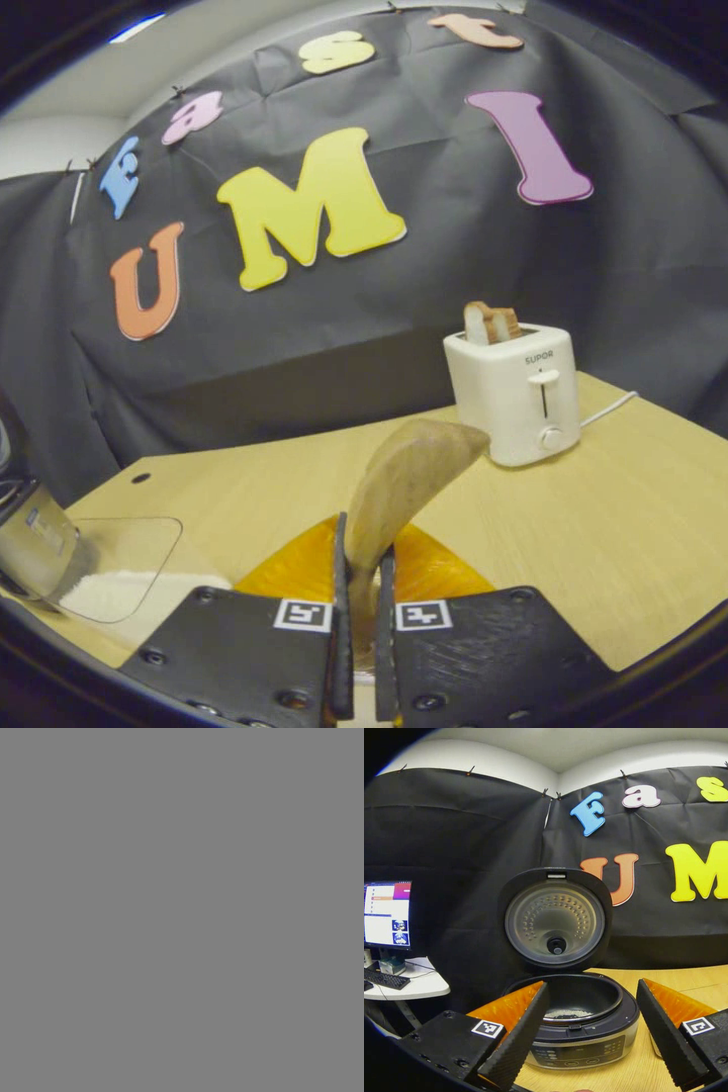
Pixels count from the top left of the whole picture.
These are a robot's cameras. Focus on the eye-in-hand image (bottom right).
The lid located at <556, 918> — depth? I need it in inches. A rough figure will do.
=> 13 in
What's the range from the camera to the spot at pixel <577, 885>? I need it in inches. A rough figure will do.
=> 11 in
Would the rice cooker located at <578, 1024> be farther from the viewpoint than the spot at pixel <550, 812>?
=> No
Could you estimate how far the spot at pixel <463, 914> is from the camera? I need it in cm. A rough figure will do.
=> 87 cm
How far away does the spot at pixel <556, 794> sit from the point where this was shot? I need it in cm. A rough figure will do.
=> 112 cm
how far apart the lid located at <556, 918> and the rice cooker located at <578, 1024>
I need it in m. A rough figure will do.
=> 0.21 m
